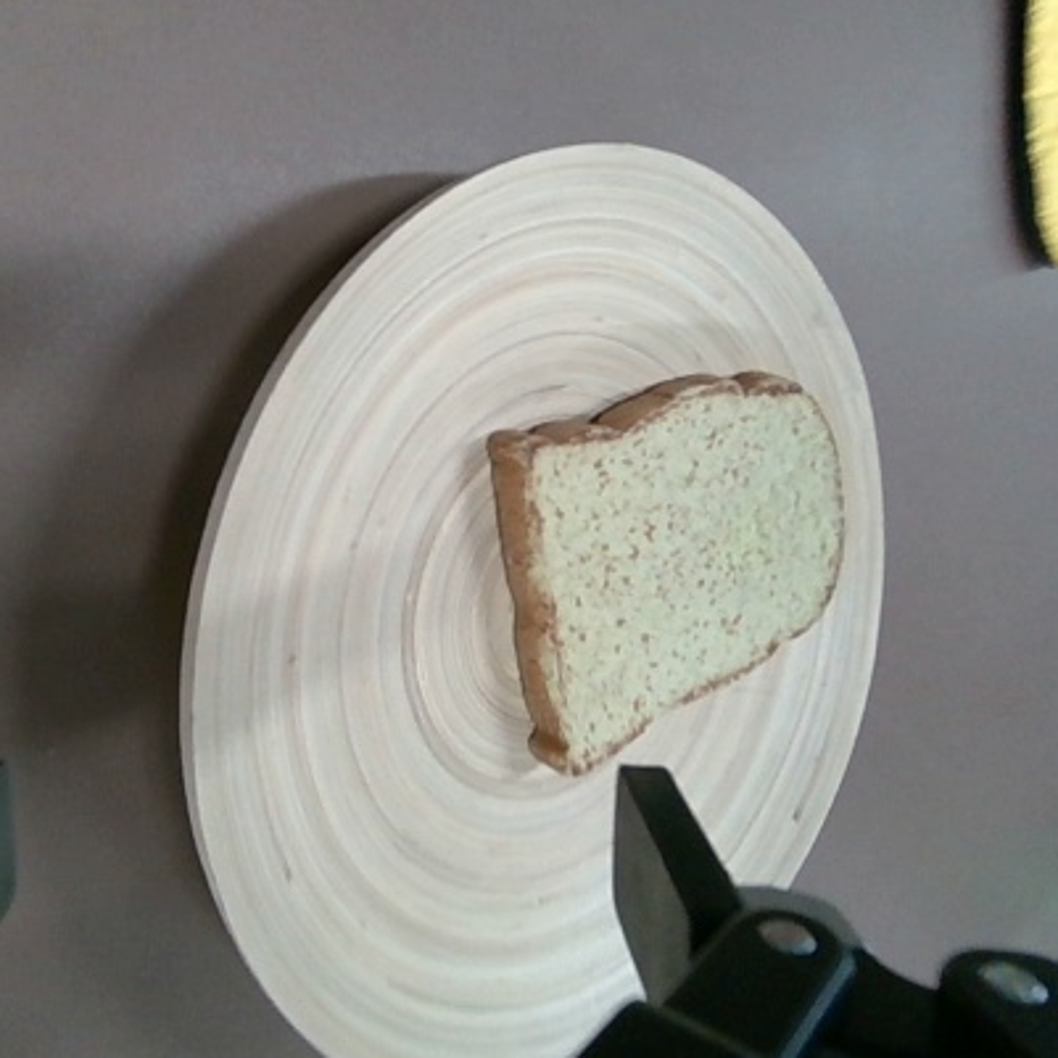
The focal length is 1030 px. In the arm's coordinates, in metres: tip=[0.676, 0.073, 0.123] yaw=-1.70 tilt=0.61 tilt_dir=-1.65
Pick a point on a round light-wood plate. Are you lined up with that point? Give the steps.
Round light-wood plate: at (397, 666)
Spot straight below the gripper: (69, 661)
Error right in the image ~ 0.095 m
Error up in the image ~ -0.015 m
Image right, in the arm's axes = (cos(yaw), sin(yaw)) = (cos(-1.70), sin(-1.70)) = (-0.129, -0.992)
Image up, in the arm's axes = (-sin(yaw), cos(yaw)) = (0.992, -0.129)
Move = error right * image right + error up * image up = 0.095 * (-0.129, -0.992) + (-0.015) * (0.992, -0.129) = (-0.027, -0.092) m
Goal = tip + move = (0.676, 0.073) + (-0.027, -0.092) = (0.649, -0.019) m
Distance to move = sqrt((-0.027)**2 + (-0.092)**2) = 0.096 m
Lined up (within 0.02 m)? 0.096 >= 0.02, so no
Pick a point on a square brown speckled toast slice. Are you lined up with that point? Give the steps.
Square brown speckled toast slice: at (674, 560)
Spot straight below the gripper: (69, 661)
Error right in the image ~ 0.197 m
Error up in the image ~ 0.007 m
Image right, in the arm's axes = (cos(yaw), sin(yaw)) = (cos(-1.70), sin(-1.70)) = (-0.129, -0.992)
Image up, in the arm's axes = (-sin(yaw), cos(yaw)) = (0.992, -0.129)
Move = error right * image right + error up * image up = 0.197 * (-0.129, -0.992) + 0.007 * (0.992, -0.129) = (-0.018, -0.196) m
Goal = tip + move = (0.676, 0.073) + (-0.018, -0.196) = (0.658, -0.123) m
Distance to move = sqrt((-0.018)**2 + (-0.196)**2) = 0.197 m
Lined up (within 0.02 m)? 0.197 >= 0.02, so no
